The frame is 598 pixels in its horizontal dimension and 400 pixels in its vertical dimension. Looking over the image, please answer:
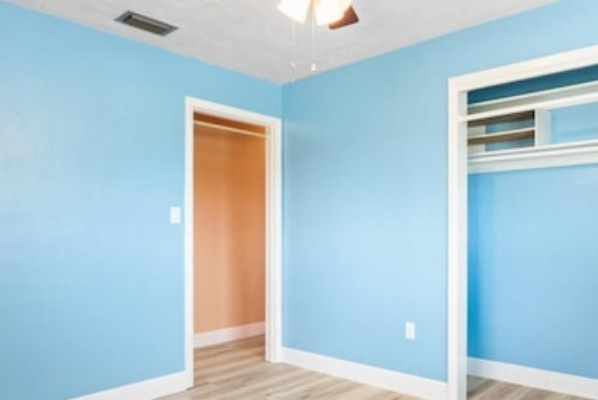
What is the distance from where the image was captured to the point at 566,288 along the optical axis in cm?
307

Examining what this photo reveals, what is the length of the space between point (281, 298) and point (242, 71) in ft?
6.62

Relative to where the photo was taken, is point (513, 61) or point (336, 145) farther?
point (336, 145)

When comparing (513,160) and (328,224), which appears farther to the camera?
(328,224)

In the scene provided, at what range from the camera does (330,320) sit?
386 cm

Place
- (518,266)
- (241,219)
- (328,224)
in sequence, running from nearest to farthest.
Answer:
1. (518,266)
2. (328,224)
3. (241,219)

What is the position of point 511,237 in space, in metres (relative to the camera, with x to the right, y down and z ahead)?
(1.68, 0.30, 3.40)

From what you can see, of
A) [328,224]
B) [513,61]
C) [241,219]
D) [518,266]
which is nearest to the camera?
[513,61]

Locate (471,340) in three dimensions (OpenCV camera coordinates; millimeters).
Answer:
(1433, 1163, 3573)

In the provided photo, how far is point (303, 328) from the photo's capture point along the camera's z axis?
408 cm

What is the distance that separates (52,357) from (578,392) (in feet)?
11.5

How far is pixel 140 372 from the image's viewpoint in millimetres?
3431

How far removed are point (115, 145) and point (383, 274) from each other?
2.12 metres

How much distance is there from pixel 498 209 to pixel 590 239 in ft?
2.37

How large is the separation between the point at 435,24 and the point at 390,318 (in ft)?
6.94

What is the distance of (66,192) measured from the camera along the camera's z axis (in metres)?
3.22

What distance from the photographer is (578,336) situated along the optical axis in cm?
298

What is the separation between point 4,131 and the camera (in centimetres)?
303

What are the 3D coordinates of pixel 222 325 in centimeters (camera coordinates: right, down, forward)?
(-79, 138, 513)

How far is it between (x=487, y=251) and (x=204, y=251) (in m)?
2.94

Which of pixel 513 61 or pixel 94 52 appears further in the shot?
pixel 94 52

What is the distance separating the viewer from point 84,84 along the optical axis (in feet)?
11.0

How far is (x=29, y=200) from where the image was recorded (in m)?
3.08
